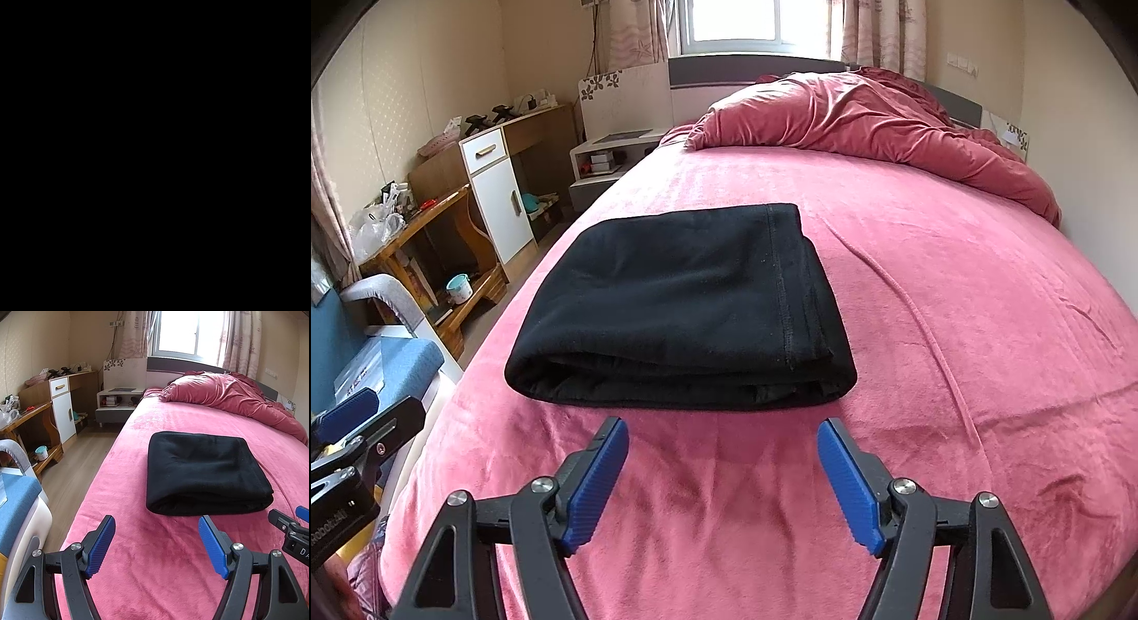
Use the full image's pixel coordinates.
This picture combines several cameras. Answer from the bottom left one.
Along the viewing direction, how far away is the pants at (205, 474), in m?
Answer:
0.273 meters
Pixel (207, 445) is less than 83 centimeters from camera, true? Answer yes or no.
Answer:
Yes
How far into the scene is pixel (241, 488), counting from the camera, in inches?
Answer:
9.7 inches
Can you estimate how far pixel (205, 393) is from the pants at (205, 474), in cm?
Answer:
95.1 centimeters
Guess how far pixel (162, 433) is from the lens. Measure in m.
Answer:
0.389 meters
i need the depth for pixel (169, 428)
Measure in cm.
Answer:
59.0 centimeters
